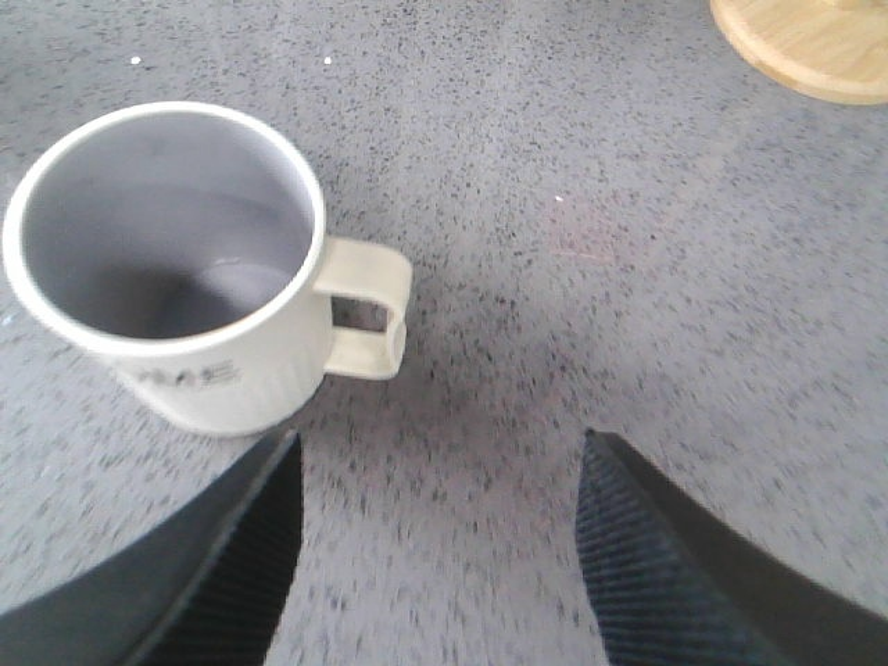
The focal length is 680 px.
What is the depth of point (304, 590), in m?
0.247
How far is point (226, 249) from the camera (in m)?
0.276
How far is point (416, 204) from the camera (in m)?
0.321
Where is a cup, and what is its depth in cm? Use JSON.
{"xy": [168, 243], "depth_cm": 25.4}
